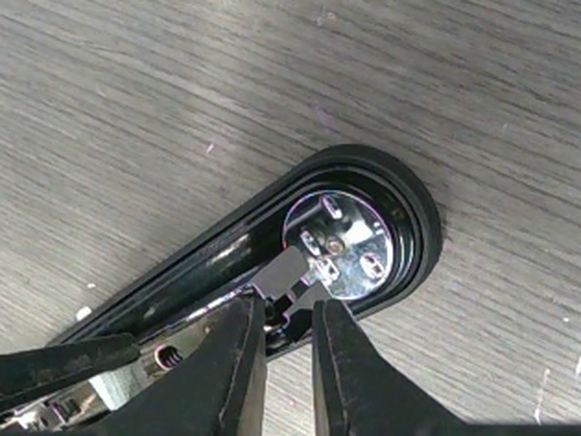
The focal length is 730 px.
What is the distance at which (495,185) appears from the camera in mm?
164

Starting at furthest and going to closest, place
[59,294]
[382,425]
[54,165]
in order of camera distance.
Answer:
[59,294], [54,165], [382,425]

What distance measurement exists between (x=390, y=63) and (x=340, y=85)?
0.044 feet

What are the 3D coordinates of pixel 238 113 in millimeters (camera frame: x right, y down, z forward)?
(-13, -26, 185)

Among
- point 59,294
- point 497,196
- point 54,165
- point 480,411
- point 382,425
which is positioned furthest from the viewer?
point 59,294

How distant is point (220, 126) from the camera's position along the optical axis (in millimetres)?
189

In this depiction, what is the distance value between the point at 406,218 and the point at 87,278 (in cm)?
11.4

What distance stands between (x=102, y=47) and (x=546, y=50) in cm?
11.4

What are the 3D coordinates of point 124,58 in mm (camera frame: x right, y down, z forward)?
(-44, -42, 194)

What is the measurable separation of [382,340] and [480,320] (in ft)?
0.091

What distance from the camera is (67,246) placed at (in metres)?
0.231

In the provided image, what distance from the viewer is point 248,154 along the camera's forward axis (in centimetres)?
18.8

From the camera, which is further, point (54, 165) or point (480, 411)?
point (54, 165)

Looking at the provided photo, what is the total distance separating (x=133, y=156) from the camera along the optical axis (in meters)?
0.205

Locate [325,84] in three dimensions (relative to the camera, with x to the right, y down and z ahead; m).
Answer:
(0.008, -0.032, 0.172)

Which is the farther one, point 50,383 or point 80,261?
point 80,261

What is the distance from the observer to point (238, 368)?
0.102 m

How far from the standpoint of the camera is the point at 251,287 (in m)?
0.174

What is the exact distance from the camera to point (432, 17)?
0.156m

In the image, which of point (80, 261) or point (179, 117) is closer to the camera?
point (179, 117)

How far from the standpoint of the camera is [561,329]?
0.170 m

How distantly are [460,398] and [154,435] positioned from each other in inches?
5.08

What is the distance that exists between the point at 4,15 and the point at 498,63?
13.8 cm
